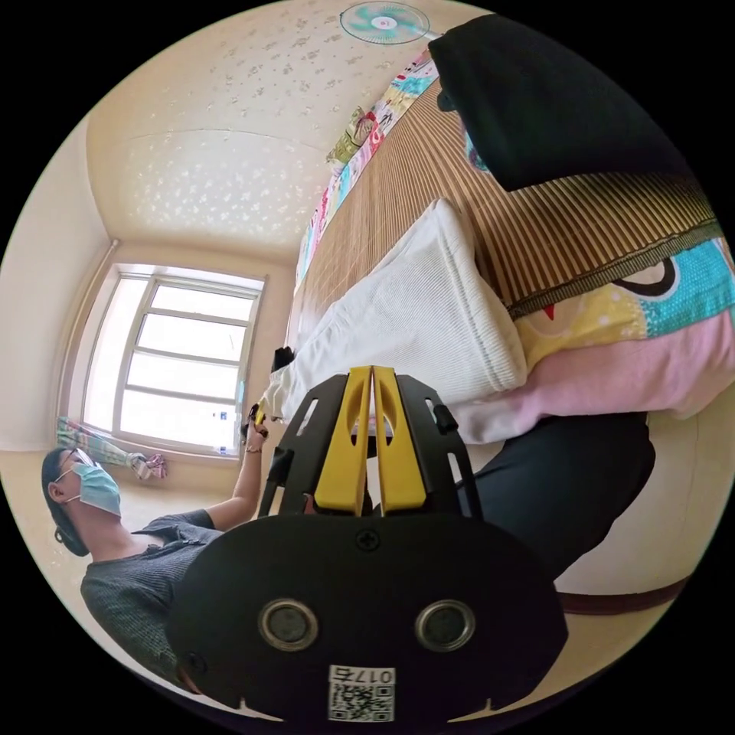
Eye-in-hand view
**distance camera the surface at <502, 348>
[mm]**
130 millimetres

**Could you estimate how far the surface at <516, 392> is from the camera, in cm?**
15.4 centimetres

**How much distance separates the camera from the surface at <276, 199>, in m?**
1.332 metres

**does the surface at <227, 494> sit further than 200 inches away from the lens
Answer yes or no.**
no

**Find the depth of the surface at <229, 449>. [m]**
1.754 metres

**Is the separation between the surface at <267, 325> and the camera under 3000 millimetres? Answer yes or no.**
yes

